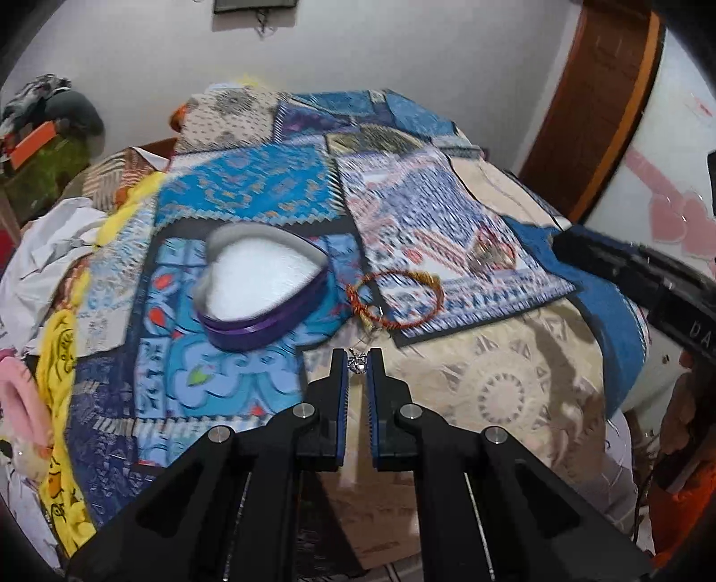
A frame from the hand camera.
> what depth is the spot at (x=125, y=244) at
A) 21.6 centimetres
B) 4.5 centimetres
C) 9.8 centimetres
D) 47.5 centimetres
A
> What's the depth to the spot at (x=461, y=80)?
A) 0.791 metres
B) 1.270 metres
B
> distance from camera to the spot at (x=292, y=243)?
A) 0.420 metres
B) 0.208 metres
B
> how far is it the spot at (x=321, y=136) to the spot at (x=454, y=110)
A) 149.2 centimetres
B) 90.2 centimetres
A
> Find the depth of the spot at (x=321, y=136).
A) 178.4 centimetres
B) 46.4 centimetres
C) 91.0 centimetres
B
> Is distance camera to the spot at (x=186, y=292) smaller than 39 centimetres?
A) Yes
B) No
A
